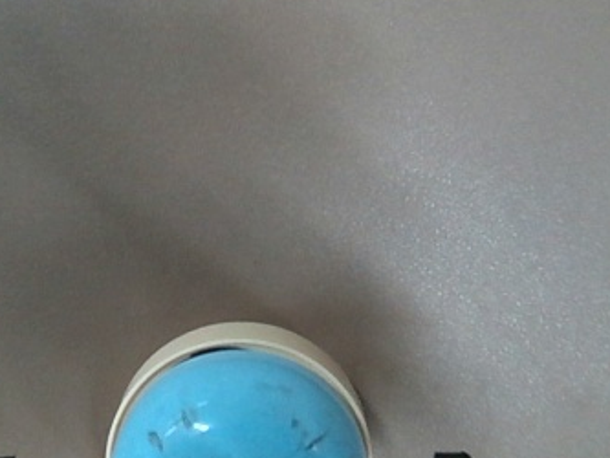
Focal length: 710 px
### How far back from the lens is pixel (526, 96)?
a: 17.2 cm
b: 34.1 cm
a

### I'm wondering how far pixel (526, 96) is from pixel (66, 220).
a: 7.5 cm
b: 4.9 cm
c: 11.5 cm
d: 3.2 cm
c

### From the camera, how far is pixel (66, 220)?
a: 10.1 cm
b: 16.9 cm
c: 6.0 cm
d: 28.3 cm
b

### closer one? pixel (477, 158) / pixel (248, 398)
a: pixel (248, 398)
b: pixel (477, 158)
a

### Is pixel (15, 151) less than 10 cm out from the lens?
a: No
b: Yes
a

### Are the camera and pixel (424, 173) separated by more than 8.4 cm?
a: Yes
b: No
a

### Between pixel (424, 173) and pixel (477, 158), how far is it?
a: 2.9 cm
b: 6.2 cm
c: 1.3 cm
c

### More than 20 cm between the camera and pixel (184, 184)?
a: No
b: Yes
a

